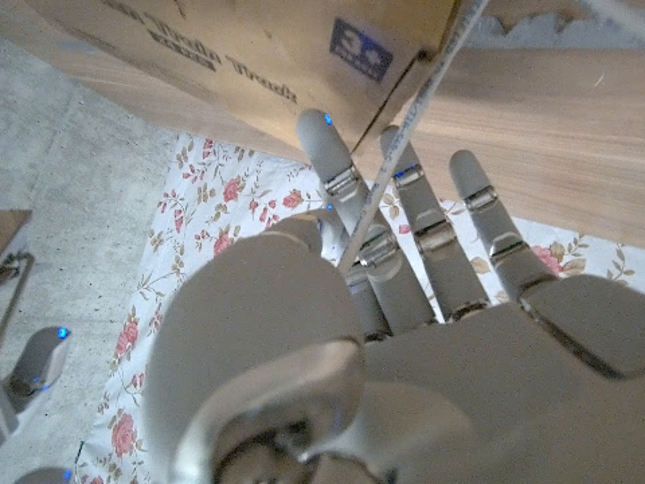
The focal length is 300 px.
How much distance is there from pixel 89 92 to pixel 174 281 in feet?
1.48

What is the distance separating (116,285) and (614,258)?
913mm

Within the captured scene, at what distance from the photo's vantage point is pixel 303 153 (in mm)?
461

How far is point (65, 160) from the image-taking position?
2.496 feet

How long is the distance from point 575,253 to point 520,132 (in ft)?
0.65

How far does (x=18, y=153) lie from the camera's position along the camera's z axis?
70.5cm

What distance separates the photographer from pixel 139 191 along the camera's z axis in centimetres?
77.9

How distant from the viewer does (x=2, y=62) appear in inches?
25.88

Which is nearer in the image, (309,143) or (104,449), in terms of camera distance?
(309,143)

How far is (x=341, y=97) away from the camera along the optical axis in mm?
127

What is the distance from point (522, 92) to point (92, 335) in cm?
92.6

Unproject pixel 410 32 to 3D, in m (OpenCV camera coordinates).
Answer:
(0.026, -0.055, 0.085)

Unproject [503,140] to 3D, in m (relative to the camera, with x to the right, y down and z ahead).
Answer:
(0.135, -0.069, 0.209)

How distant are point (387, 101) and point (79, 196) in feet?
2.98

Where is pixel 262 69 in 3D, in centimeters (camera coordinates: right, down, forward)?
(-2.4, -6.7, 13.3)

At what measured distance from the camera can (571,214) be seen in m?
0.27

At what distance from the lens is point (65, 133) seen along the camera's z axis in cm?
74.8

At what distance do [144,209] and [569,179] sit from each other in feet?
2.65

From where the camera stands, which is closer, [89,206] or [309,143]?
[309,143]

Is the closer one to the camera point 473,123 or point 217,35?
point 217,35

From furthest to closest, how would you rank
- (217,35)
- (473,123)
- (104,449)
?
(104,449), (473,123), (217,35)

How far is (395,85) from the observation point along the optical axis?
10.5cm

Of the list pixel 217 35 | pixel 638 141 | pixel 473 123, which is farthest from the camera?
pixel 473 123
